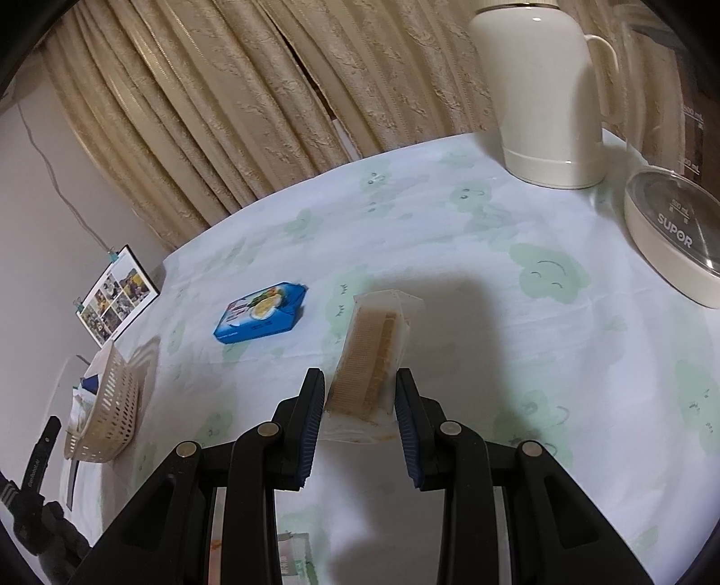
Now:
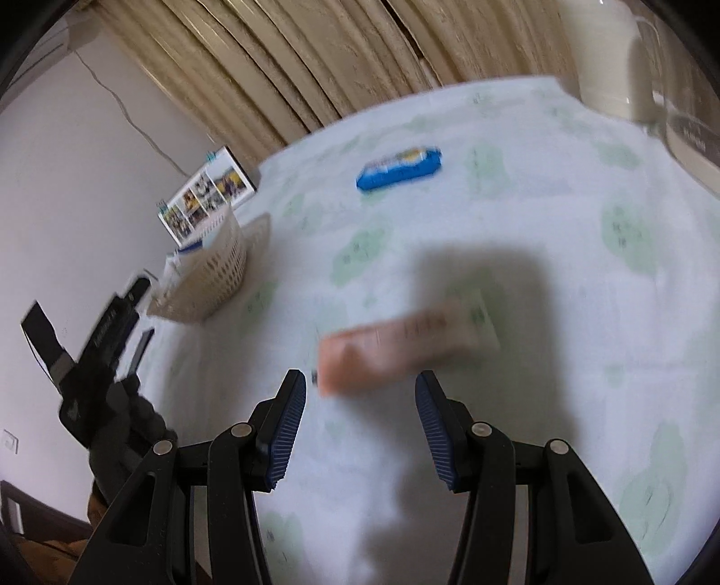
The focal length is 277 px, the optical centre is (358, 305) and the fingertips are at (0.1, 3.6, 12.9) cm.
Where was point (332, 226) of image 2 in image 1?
[195, 387]
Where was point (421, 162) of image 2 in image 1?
[273, 314]
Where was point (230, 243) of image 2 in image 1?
[118, 381]
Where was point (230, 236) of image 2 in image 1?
[117, 374]
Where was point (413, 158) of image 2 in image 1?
[263, 310]
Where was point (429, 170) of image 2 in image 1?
[283, 326]
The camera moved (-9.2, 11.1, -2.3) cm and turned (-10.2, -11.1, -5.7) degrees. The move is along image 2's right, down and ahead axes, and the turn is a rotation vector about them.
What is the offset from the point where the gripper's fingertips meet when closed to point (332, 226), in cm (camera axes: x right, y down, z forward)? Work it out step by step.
Same point in image 1: (195, 387)
Lens distortion: too large to triangulate
Estimated depth ≈ 29.5 cm
Right of the camera ≈ -2.9 cm
Down from the camera ≈ -8.7 cm
Offset = (right, down, depth) − fingertips = (-2.9, -8.7, 29.5) − (0.1, 3.6, 12.9) = (-3.0, -12.3, 16.6) cm
If I closed now, would that point be between the fingertips? no
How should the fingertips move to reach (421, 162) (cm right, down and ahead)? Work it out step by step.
Same point in image 1: (273, 314)
Lens distortion: too large to triangulate
Estimated depth ≈ 25.0 cm
Right of the camera ≈ 6.4 cm
Down from the camera ≈ -14.6 cm
Offset = (right, down, depth) − fingertips = (6.4, -14.6, 25.0) − (0.1, 3.6, 12.9) = (6.3, -18.2, 12.1) cm
If I closed now, would that point be between the fingertips? no
